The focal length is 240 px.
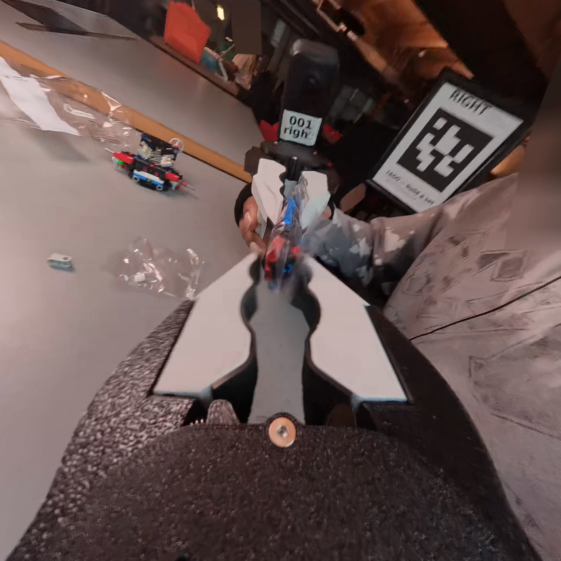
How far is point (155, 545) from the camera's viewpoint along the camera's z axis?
0.038 m

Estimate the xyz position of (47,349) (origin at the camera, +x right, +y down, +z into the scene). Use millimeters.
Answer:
(-166, 49, 167)

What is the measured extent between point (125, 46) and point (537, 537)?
1.418m

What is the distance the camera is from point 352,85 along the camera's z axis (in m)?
4.752

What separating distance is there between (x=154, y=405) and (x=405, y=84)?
6534 mm

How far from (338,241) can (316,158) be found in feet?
0.623

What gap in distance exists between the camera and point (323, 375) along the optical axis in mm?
68

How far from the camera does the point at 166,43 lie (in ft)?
6.406

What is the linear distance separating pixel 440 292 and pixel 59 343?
37.1cm

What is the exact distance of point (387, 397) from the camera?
2.47 inches

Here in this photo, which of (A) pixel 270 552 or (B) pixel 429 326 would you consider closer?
(A) pixel 270 552

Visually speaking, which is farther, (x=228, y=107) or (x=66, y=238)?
(x=228, y=107)

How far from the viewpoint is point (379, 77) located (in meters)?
4.725

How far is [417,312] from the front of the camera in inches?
11.63

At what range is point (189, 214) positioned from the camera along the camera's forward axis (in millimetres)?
372

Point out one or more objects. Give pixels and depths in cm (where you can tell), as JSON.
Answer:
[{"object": "empty clear bag", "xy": [157, 270]}, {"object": "grey table", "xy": [91, 318], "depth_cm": 19.6}, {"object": "partly built brick model", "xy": [148, 170], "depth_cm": 35.5}]

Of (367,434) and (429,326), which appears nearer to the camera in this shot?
(367,434)

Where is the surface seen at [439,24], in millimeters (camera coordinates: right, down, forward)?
(1982, -3189, 2937)
